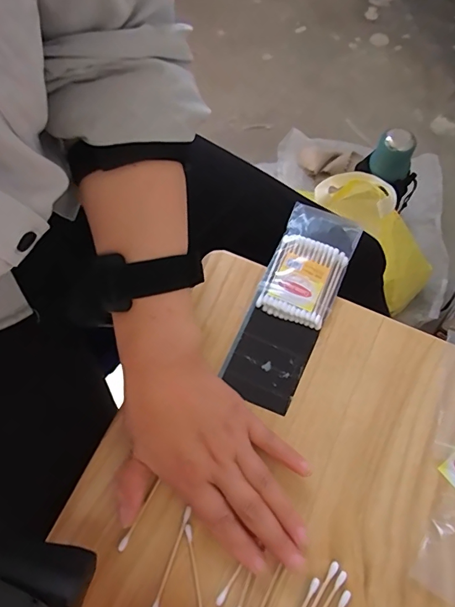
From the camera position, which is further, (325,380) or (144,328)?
(325,380)

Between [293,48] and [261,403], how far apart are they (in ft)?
4.206

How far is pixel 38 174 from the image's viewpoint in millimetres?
231

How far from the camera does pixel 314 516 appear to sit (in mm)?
302

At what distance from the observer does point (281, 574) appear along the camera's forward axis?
0.936 ft

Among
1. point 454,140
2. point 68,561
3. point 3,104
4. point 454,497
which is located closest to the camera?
point 3,104

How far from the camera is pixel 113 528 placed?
11.97 inches

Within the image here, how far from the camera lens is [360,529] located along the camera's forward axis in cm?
29.7

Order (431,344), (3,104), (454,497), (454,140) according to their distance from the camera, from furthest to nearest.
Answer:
(454,140) → (431,344) → (454,497) → (3,104)

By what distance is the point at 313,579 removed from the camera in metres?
0.284

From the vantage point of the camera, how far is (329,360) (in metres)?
0.341

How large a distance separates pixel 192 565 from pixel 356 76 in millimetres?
1328

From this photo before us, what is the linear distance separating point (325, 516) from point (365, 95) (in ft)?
4.110

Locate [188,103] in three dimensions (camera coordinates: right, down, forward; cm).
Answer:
(-2.3, -12.0, 26.1)

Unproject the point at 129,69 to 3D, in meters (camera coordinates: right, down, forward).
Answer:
(-0.054, -0.130, 0.243)

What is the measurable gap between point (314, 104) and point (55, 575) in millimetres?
1217

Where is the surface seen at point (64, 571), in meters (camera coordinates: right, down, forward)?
(-0.088, 0.145, 0.234)

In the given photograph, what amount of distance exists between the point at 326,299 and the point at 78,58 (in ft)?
0.789

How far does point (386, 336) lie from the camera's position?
1.138 ft

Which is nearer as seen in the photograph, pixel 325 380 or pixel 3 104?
pixel 3 104

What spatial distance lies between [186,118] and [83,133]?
0.060 meters

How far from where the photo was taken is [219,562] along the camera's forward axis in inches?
11.47

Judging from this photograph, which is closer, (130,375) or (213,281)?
(130,375)
